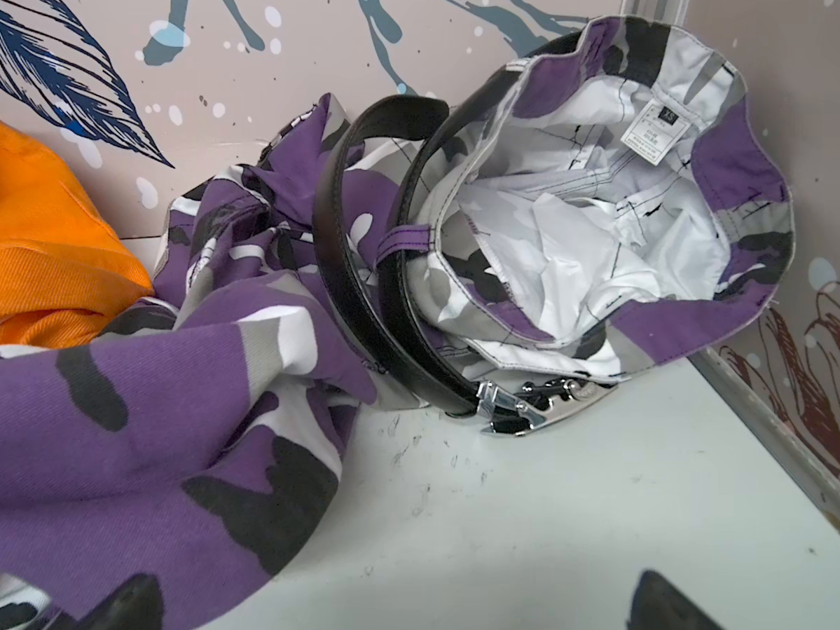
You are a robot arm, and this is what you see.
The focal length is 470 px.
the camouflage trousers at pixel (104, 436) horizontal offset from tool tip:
left by 8.7cm
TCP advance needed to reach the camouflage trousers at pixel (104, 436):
4.8cm
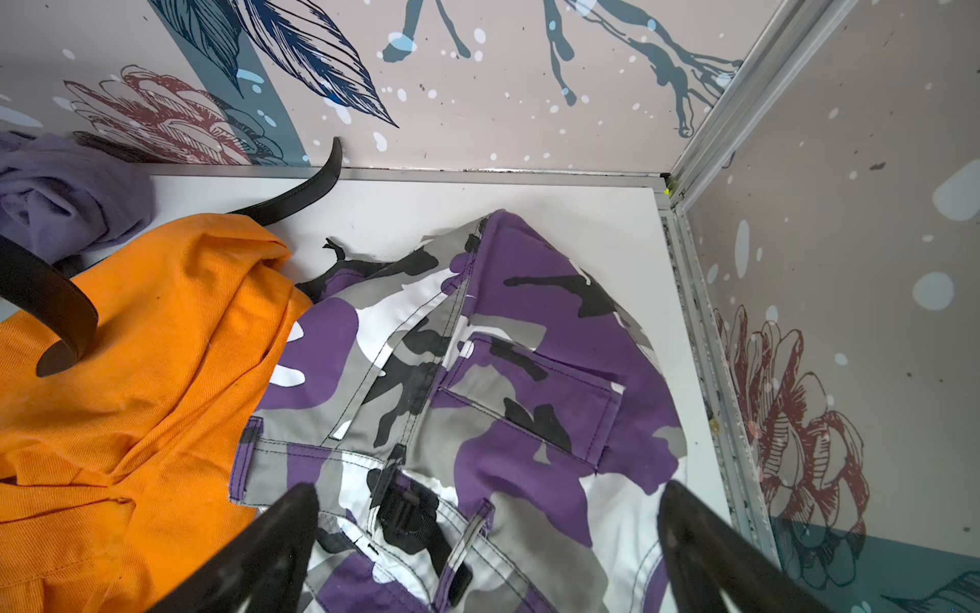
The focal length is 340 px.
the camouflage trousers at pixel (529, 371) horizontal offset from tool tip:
right by 3.3cm
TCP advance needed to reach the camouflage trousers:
16.6cm
